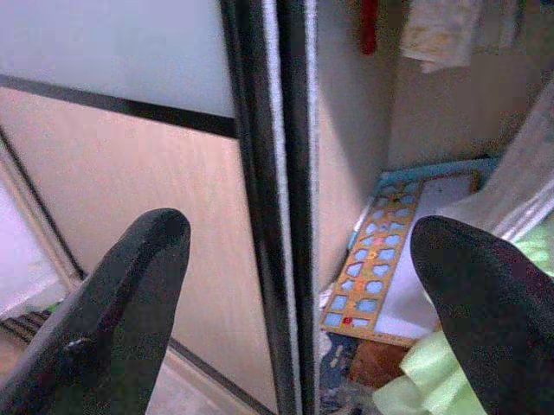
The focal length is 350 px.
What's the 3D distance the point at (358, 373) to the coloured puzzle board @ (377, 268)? About 0.183 metres, straight-line.
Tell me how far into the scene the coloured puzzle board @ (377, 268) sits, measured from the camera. It's roughly 0.641 metres from the lens.
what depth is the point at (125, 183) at I'd say 0.533 metres.
